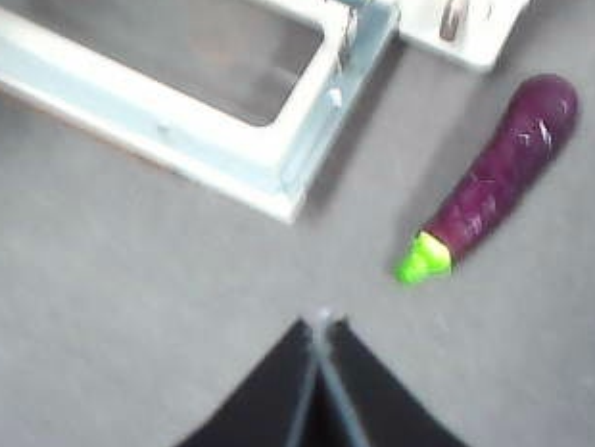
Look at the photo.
Input: Please tell me the depth of pixel 221,146 as seen from the camera.
Output: 49.4 centimeters
Input: Less than 30 centimeters from the camera: is that where pixel 85,361 is?
Output: no
Input: Can you measure pixel 85,361 to pixel 217,158?
Output: 13.2 centimeters
